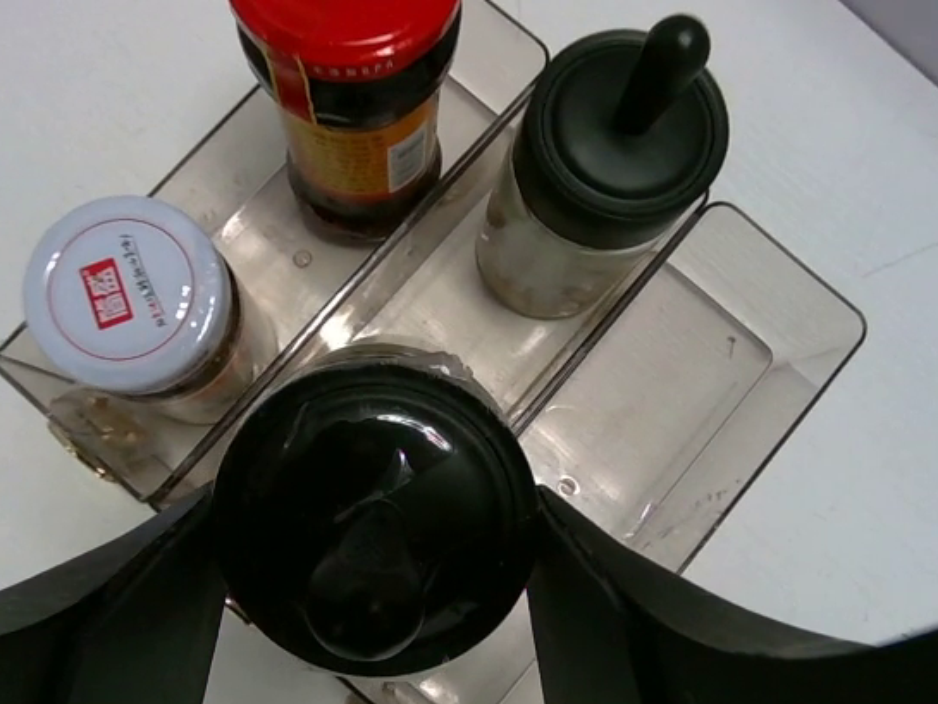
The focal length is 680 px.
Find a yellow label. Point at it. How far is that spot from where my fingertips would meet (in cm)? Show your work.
Where the fingertips would meet: at (380, 498), depth ≈ 14.9 cm
Yellow label: at (367, 164), depth ≈ 23.1 cm
Ahead = object depth − fingertip depth = 23.1 − 14.9 = 8.2 cm
Right of the fingertips ≈ -0.8 cm
Down from the fingertips ≈ -10.6 cm
Distance = √(ahead² + right² + down²) = √(8.2² + (-0.8)² + (-10.6)²) = 13.4 cm
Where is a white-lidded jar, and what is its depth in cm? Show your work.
Location: (138, 308)
Edges: (76, 381), (212, 245)
Span in the image = √((212 − 76)² + (381 − 245)²) = 192 px
True span ≈ 5.8 cm
Distance = focal length × true span / span in the image = 680 × 5.8 / 192 = 20.5 cm
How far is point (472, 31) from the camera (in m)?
0.32
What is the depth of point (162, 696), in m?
0.10
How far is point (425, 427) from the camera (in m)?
0.12
